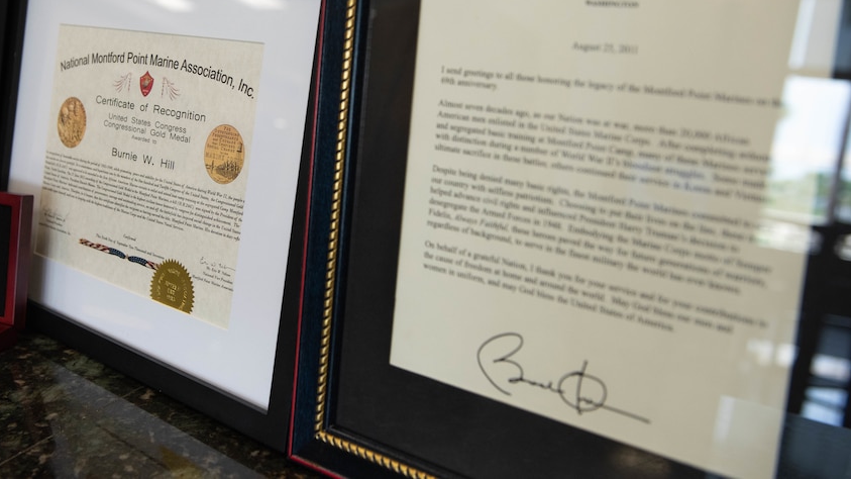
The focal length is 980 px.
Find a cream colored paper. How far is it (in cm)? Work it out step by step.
Location: (150, 161)
Edges: (144, 33), (157, 300)
Apparent size = √((157 - 144)² + (300 - 33)²) = 267 px
True size ≈ 19.5 cm
Distance = focal length × true size / apparent size = 980 × 19.5 / 267 = 71.6 cm
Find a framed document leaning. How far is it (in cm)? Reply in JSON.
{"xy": [171, 169], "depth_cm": 70.3}
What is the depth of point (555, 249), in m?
0.526
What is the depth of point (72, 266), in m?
0.767
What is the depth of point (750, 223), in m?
0.481
